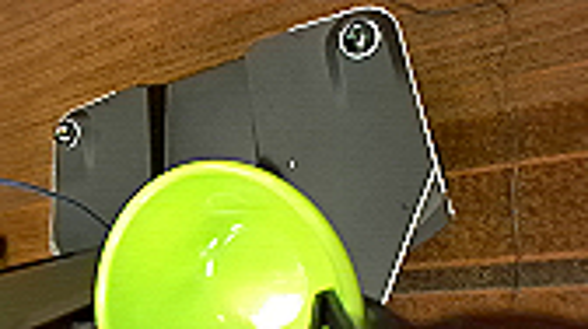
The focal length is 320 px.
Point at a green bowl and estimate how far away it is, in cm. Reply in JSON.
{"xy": [222, 253], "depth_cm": 16.1}
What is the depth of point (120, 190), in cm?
54.4
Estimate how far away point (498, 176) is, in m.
0.56
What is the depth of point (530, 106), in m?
0.56
